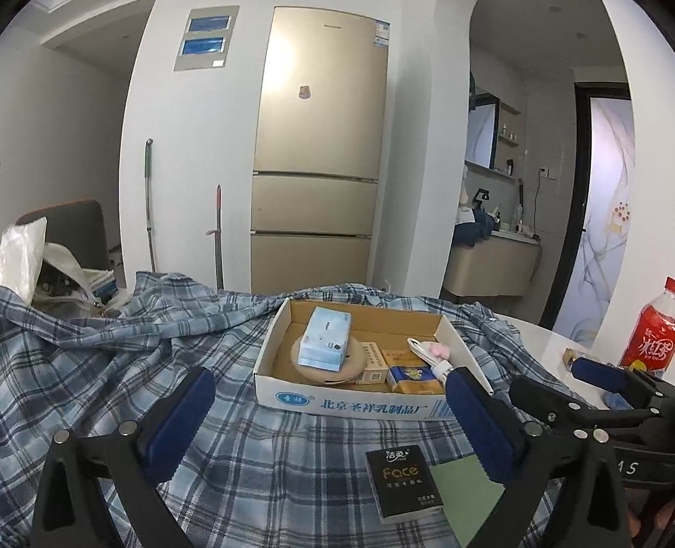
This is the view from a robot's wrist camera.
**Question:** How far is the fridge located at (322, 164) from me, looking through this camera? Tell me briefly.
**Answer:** Looks like 1070 millimeters.

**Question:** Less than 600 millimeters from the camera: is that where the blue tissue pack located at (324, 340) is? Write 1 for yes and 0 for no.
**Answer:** 1

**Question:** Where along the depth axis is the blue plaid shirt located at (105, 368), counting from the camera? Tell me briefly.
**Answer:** About 223 millimeters.

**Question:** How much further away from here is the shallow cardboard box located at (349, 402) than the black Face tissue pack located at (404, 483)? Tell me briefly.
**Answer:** It's 77 millimeters farther away.

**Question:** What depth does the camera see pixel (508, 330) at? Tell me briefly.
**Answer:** Around 396 millimeters.

